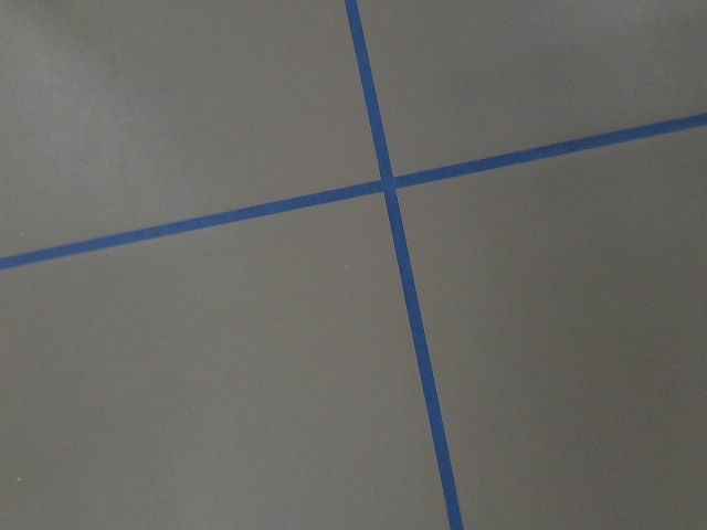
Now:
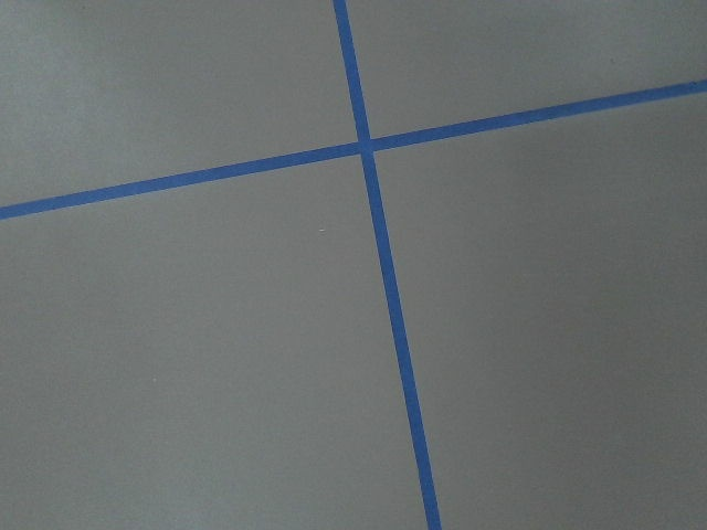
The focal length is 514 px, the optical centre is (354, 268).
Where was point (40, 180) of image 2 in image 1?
[76, 224]
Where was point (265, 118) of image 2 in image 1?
[290, 159]
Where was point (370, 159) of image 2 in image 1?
[393, 196]
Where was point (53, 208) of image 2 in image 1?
[89, 250]
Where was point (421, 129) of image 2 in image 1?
[443, 166]
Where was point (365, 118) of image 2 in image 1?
[387, 156]
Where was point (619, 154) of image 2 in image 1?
[644, 185]
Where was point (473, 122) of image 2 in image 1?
[495, 157]
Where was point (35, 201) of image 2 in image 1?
[72, 244]
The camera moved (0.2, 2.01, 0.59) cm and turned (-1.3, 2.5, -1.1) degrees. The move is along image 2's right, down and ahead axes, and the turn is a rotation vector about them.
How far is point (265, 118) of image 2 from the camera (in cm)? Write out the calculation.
Same point in image 1: (290, 159)
Lens distortion: small
Without the rotation = (290, 159) rotated by (1.3, -2.5, 1.1) degrees = (269, 145)
Disparity in y = 145 − 118 = 27 px
Pixels from centre = 145 − 268 = -123 px
Depth = (focal length × move down − pixels from centre × move ahead) / disparity = (514 × 2.01 − (-123) × 0.59) / 27 = (1033.14 − (-72.57)) / 27 = 1105.71 / 27 = 41.0 cm
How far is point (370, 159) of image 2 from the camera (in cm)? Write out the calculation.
Same point in image 1: (393, 196)
Lens distortion: small
Without the rotation = (393, 196) rotated by (1.3, -2.5, 1.1) degrees = (372, 185)
Disparity in y = 185 − 159 = 26 px
Pixels from centre = 185 − 268 = -83 px
Depth = (focal length × move down − pixels from centre × move ahead) / disparity = (514 × 2.01 − (-83) × 0.59) / 26 = (1033.14 − (-48.97)) / 26 = 1082.11 / 26 = 41.6 cm
